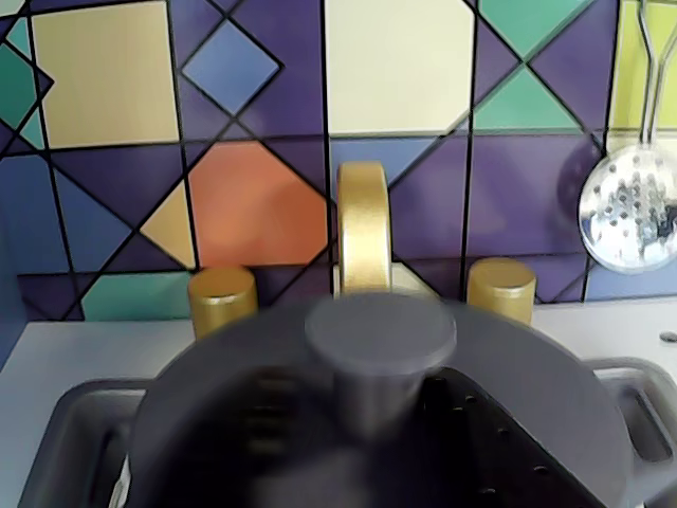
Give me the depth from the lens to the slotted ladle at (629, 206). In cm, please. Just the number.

28.7

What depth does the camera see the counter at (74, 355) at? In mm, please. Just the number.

325

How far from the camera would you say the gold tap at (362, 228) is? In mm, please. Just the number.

228

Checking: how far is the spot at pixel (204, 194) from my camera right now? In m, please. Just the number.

0.309

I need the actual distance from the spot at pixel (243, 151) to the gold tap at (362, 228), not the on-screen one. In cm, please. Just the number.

9.4

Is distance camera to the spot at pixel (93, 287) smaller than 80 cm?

yes

